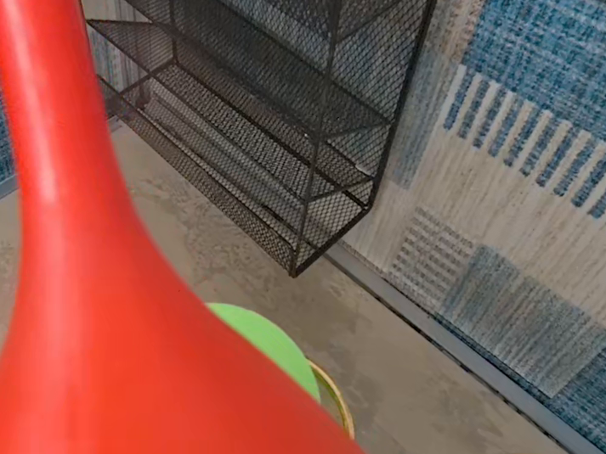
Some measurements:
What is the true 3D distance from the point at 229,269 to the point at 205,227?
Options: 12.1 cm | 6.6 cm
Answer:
6.6 cm
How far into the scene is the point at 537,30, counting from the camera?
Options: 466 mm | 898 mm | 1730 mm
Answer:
466 mm
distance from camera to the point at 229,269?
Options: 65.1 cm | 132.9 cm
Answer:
65.1 cm
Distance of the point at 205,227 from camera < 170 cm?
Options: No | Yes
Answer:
Yes
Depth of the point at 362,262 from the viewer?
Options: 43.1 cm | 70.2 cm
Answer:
70.2 cm
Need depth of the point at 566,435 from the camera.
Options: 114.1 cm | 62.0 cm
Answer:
62.0 cm
